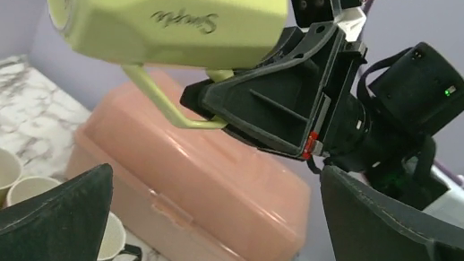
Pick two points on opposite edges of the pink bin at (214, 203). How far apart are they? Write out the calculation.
Physical span ≈ 40.3 cm
Opposite edges: (92, 113), (290, 259)
Span in pixels = sqrt((290 - 92)^2 + (259 - 113)^2) = 246 px
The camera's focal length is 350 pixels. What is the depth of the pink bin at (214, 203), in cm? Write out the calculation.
Distance = focal length * physical span / span in pixels = 350 * 40.3 / 246 = 57.3 cm
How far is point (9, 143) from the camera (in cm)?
62.9
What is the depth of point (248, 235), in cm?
57.3
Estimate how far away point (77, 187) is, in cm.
11.7
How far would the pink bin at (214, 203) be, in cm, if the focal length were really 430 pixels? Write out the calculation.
Distance = focal length * physical span / span in pixels = 430 * 40.3 / 246 = 70.4 cm
